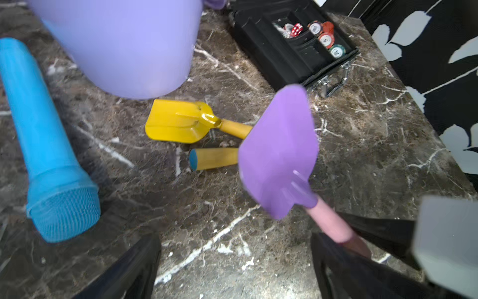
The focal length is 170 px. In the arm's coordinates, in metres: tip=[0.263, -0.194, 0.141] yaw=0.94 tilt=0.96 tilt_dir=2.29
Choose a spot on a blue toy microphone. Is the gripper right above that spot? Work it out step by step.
Blue toy microphone: pixel (38, 129)
Going straight down, the gripper lands at: (203, 236)
Offset right in the image: about -0.176 m
Offset up in the image: about 0.090 m
Image right, in the arm's axes = (cos(yaw), sin(yaw)) = (cos(0.94), sin(0.94)) = (0.590, 0.808)
Image up, in the arm's axes = (-sin(yaw), cos(yaw)) = (-0.808, 0.590)
Move = offset right * image right + offset up * image up = -0.176 * (0.590, 0.808) + 0.090 * (-0.808, 0.590) = (-0.177, -0.089) m
Target = tip + move = (0.263, -0.194) + (-0.177, -0.089) = (0.086, -0.283) m
Length of the move = sqrt((-0.177)^2 + (-0.089)^2) = 0.198 m
Lined up (within 0.02 m)? 0.198 >= 0.02, so no
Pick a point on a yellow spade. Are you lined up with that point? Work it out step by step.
Yellow spade: pixel (178, 121)
Going straight down, the gripper lands at: (203, 236)
Offset right in the image: about -0.048 m
Offset up in the image: about 0.131 m
Image right, in the arm's axes = (cos(yaw), sin(yaw)) = (cos(0.94), sin(0.94)) = (0.590, 0.808)
Image up, in the arm's axes = (-sin(yaw), cos(yaw)) = (-0.808, 0.590)
Move = offset right * image right + offset up * image up = -0.048 * (0.590, 0.808) + 0.131 * (-0.808, 0.590) = (-0.134, 0.039) m
Target = tip + move = (0.263, -0.194) + (-0.134, 0.039) = (0.129, -0.155) m
Length of the move = sqrt((-0.134)^2 + 0.039^2) = 0.140 m
Lined up (within 0.02 m)? 0.140 >= 0.02, so no
